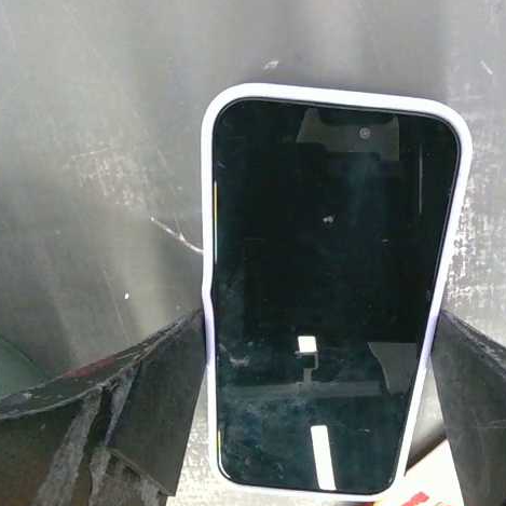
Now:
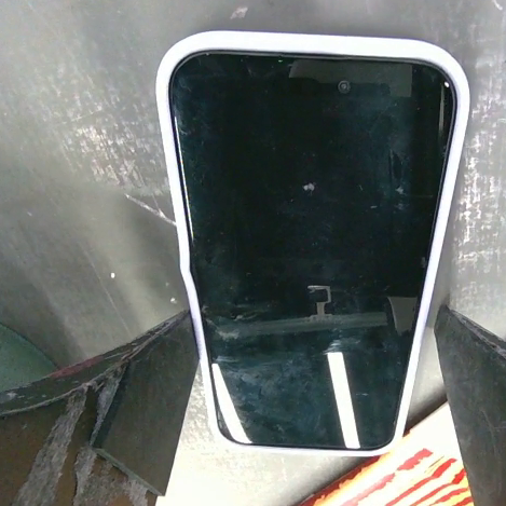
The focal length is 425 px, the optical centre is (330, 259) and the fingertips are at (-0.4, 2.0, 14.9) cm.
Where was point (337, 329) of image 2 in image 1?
[344, 360]
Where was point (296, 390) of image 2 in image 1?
[299, 423]
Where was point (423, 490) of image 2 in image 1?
out of view
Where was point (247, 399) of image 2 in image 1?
[250, 433]
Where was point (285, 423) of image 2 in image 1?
[285, 461]
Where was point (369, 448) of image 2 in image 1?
[368, 492]
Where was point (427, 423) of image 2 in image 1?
[425, 463]
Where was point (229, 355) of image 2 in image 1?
[237, 383]
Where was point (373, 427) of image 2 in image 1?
[373, 468]
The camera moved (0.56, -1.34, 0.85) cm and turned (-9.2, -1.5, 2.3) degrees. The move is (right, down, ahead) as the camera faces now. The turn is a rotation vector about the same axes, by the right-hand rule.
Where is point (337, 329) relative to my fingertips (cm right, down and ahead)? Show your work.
Same point in image 1: (344, 360)
Lens distortion: small
With the camera's turn undone = (344, 360) rotated by (9.2, 1.5, -2.3) degrees = (357, 289)
Shift in y = 289 − 329 = -40 px
Pixels from centre = 289 − 259 = 30 px
Depth = (focal length × move down − pixels from centre × move ahead) / shift = (425 × (-1.34) − 30 × 0.85) / (-40) = (-569.5 − 25.5) / (-40) = -595 / (-40) = 14.9 cm
Right of the camera = (x − centre x) × depth / focal length = (337 − 330) × 14.9 / 425 = 0.2 cm
Down from the camera = (y − centre y) × depth / focal length = (329 − 259) × 14.9 / 425 = 2.5 cm
Offset = (right, down, depth) − fingertips = (0.2, 2.5, 14.9) − (-0.4, 2.0, 14.9) = (0.6, 0.5, 0.0) cm
Between the fingers? yes
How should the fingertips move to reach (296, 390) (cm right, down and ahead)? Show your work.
Same point in image 1: (299, 423)
Lens distortion: small
With the camera's turn undone = (299, 423) rotated by (9.2, 1.5, -2.3) degrees = (316, 349)
Shift in y = 349 − 390 = -41 px
Pixels from centre = 349 − 259 = 90 px
Depth = (focal length × move down − pixels from centre × move ahead) / shift = (425 × (-1.34) − 90 × 0.85) / (-41) = (-569.5 − 76.5) / (-41) = -646 / (-41) = 15.8 cm
Right of the camera = (x − centre x) × depth / focal length = (296 − 330) × 15.8 / 425 = -1.3 cm
Down from the camera = (y − centre y) × depth / focal length = (390 − 259) × 15.8 / 425 = 4.9 cm
Offset = (right, down, depth) − fingertips = (-1.3, 4.9, 15.8) − (-0.4, 2.0, 14.9) = (-0.9, 2.9, 0.9) cm
Between the fingers? no
